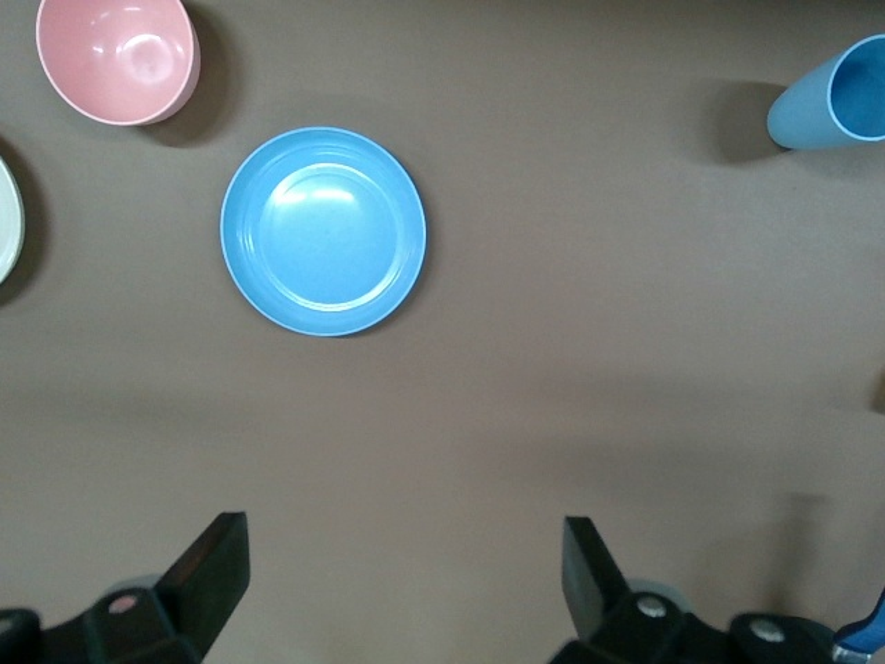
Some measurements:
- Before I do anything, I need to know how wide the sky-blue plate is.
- Something like 19.8 cm.
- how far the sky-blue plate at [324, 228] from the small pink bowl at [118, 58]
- Around 24.5 cm, point to point.
